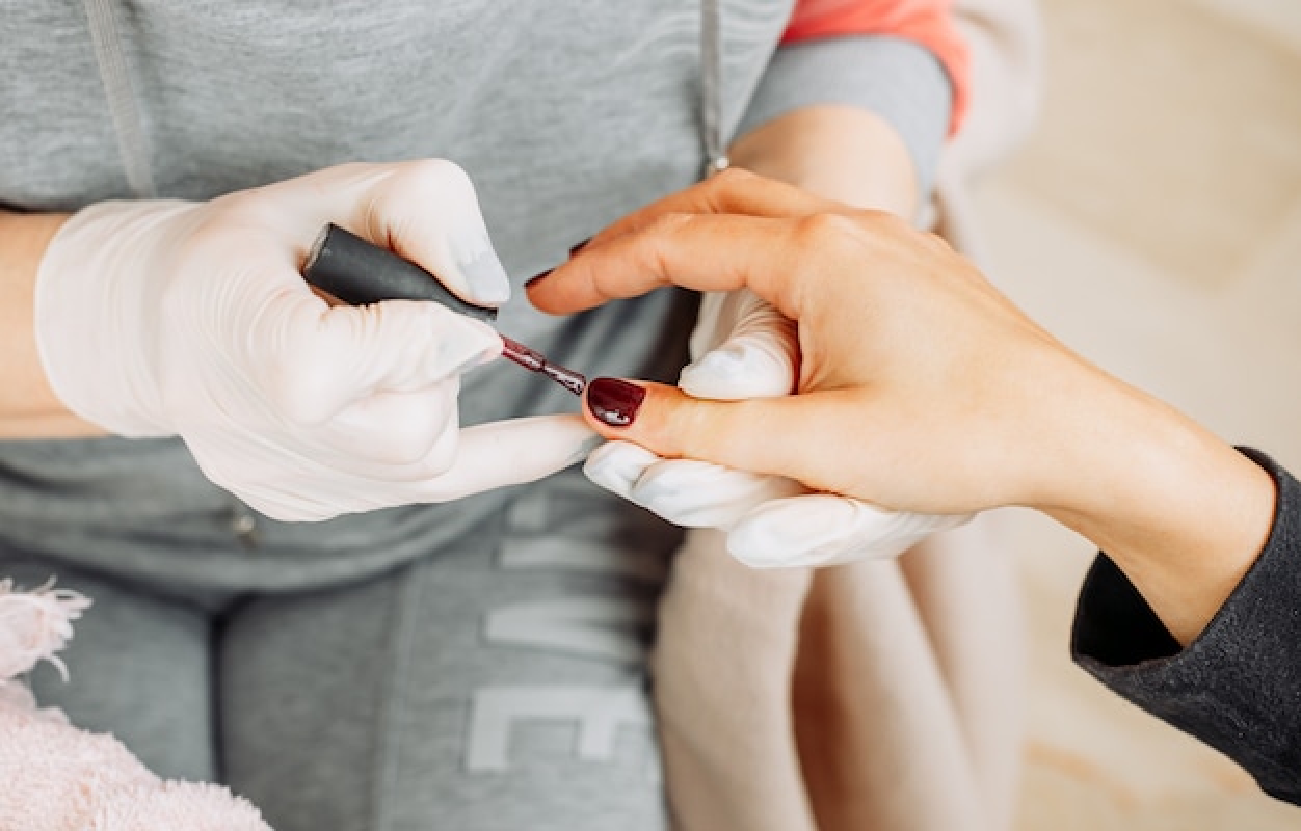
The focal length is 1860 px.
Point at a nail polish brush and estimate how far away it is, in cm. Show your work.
Location: (408, 281)
Edge pixels: (312, 246), (587, 381)
Span in pixels = √((587 - 312)² + (381 - 246)²) = 306 px
Actual span ≈ 8.4 cm
Distance = focal length × actual span / span in pixels = 1860 × 8.4 / 306 = 51.1 cm
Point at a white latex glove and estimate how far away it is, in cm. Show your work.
Location: (285, 347)
Edge pixels: (36, 285), (589, 431)
Span in pixels = √((589 - 36)² + (431 - 285)²) = 572 px
Actual span ≈ 16.2 cm
Distance = focal length × actual span / span in pixels = 1860 × 16.2 / 572 = 52.7 cm
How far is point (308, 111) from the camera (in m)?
0.57
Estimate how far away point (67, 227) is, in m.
0.57
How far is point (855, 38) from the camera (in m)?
0.68
